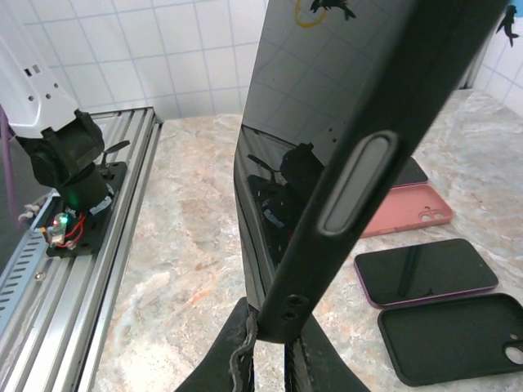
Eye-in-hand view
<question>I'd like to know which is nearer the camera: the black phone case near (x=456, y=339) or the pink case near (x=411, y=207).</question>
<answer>the black phone case</answer>
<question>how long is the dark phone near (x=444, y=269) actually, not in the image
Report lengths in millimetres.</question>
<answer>I'd say 146 mm.</answer>
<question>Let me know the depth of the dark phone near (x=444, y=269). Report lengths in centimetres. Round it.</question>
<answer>Looks like 37 cm.</answer>
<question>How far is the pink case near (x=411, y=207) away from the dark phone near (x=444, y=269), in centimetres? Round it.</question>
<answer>10 cm or so.</answer>
